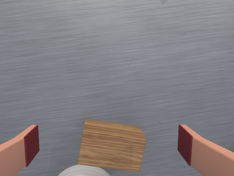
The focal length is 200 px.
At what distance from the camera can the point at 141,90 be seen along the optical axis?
0.683 feet

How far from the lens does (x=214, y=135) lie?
222 mm

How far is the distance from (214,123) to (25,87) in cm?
20.3

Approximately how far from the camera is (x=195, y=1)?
19.8 centimetres

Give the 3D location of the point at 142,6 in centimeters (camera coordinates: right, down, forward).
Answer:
(2.4, -7.9, 19.5)

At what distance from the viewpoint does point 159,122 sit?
21.5 cm

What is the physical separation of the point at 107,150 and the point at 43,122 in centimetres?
7.5

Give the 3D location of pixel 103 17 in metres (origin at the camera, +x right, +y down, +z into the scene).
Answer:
(-0.014, -0.069, 0.194)

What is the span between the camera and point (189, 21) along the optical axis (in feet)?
0.66

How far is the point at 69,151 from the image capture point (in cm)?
21.3

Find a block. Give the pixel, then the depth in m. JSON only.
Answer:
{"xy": [111, 145], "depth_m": 0.179}

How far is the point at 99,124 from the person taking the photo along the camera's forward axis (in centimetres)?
19.8

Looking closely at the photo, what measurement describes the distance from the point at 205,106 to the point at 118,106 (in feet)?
0.31

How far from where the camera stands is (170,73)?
208 mm

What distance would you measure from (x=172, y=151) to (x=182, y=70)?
0.295 feet
